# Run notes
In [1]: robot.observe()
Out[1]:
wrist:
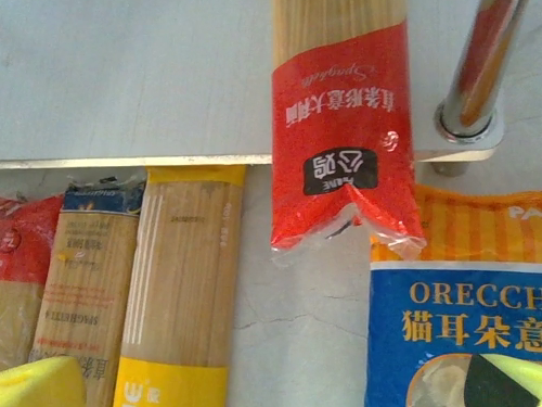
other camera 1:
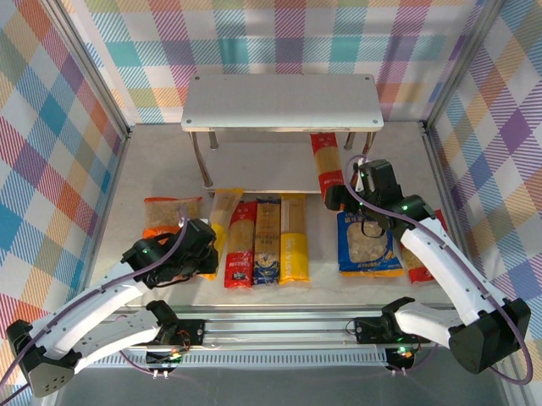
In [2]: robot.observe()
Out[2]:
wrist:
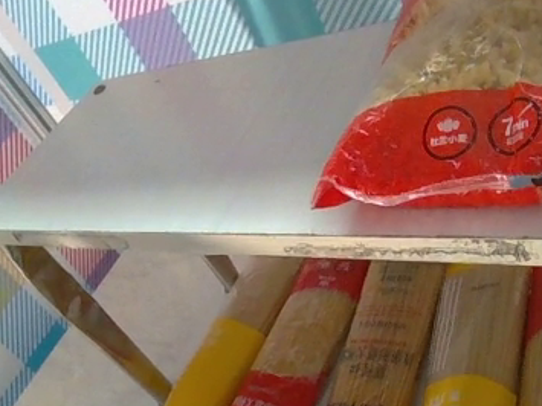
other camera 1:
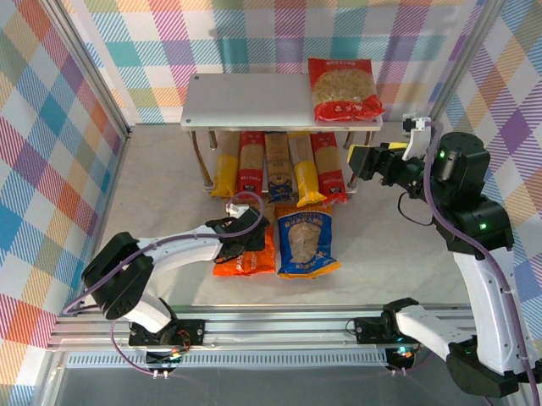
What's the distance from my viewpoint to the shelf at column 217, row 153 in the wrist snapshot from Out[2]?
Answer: 0.378 metres
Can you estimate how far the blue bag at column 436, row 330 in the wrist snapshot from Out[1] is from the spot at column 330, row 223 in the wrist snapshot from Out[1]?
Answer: 0.080 metres
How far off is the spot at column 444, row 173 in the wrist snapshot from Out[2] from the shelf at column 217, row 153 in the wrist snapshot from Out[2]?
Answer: 0.173 metres
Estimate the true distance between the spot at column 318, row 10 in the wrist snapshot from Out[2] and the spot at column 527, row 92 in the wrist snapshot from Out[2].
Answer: 0.436 metres
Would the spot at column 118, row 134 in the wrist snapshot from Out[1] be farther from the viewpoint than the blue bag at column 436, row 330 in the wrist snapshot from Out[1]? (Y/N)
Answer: Y
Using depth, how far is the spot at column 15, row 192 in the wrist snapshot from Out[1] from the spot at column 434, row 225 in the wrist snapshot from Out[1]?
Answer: 0.368 metres
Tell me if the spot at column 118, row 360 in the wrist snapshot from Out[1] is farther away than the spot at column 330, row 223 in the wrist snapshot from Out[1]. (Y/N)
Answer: Y
